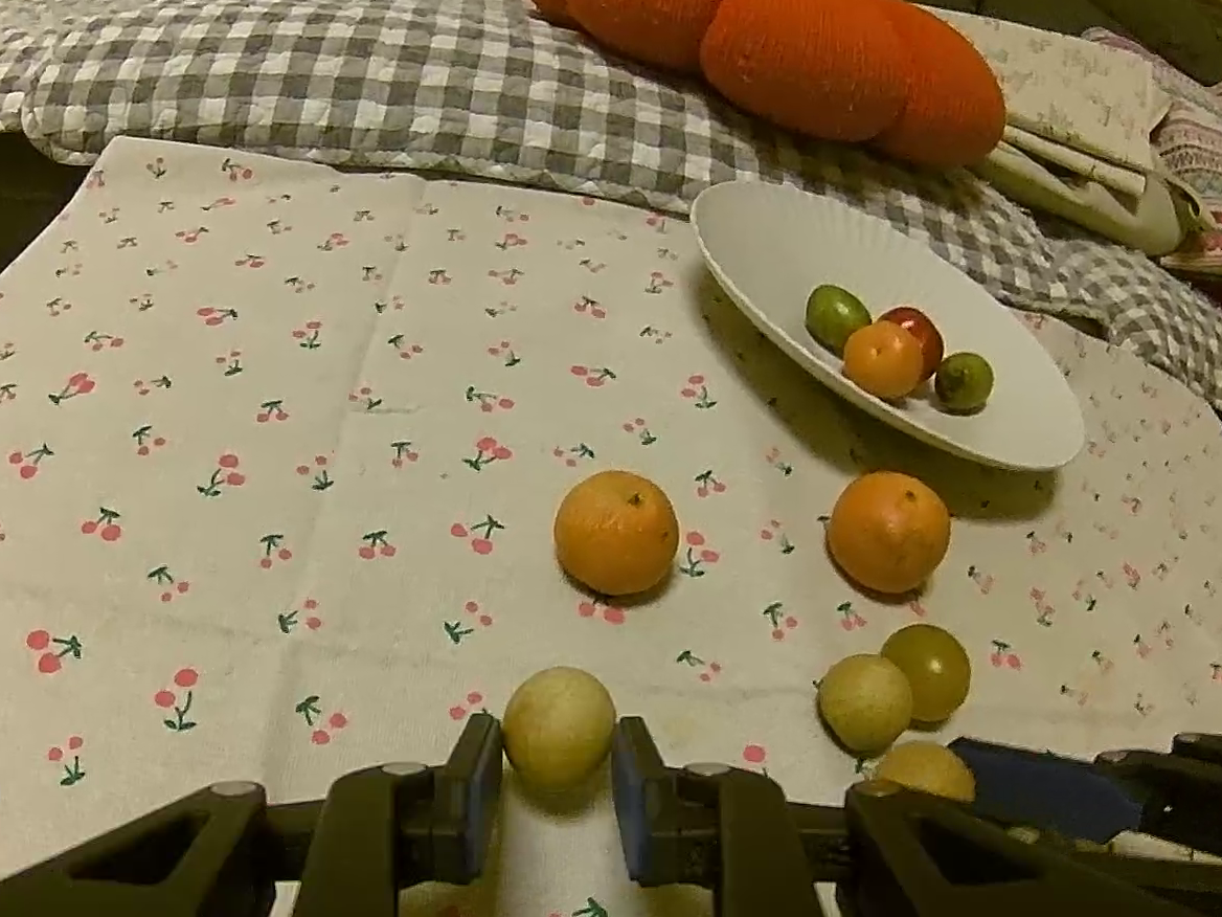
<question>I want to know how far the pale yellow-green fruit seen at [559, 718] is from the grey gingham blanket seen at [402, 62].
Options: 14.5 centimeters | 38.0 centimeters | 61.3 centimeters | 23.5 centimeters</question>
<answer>38.0 centimeters</answer>
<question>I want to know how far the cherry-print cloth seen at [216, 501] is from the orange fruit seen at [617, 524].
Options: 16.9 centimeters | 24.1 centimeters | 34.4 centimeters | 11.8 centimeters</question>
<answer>11.8 centimeters</answer>
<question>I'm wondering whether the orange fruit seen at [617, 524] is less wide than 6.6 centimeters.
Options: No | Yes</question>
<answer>Yes</answer>
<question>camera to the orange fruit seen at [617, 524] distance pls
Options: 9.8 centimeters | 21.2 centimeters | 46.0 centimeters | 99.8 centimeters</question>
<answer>21.2 centimeters</answer>
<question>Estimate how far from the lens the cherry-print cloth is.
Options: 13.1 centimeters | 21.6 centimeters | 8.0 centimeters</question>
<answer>21.6 centimeters</answer>
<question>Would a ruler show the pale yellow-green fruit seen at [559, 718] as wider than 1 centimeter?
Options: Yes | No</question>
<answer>Yes</answer>
